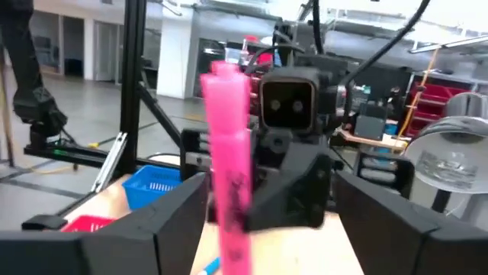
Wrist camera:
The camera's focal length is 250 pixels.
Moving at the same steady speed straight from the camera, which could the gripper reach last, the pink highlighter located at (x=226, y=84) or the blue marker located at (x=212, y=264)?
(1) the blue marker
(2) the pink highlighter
1
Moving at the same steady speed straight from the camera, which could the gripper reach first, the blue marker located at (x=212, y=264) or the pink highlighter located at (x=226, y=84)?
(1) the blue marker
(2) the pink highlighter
2
